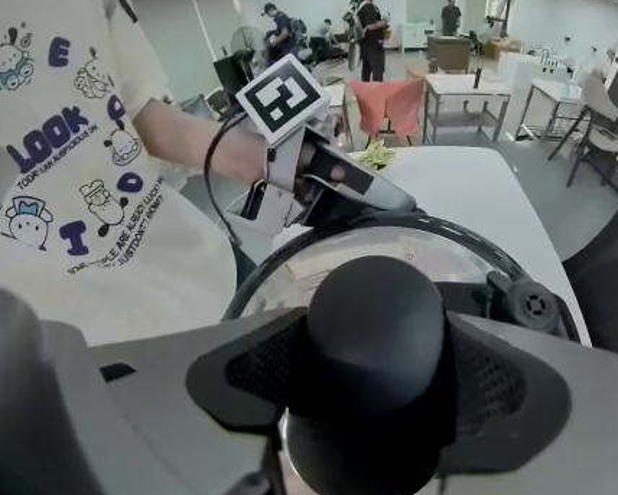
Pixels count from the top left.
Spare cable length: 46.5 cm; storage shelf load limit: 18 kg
1. Is the black knob at x=379, y=338 further back in the scene than the point at x=409, y=42? Reply YES or NO.
NO
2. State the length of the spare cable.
46.5 cm
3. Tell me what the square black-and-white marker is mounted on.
The marker is mounted on top of the grey device held at the person's hand.
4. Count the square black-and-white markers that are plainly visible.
One
5. Tell me the distance from the viewpoint to the point at x=318, y=165.
The depth is 6.6 in.
6. What's the 3D distance the point at x=186, y=179 to the black knob at x=379, y=338?
About 123.6 in apart.
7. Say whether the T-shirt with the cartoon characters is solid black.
No, it's pale cream.
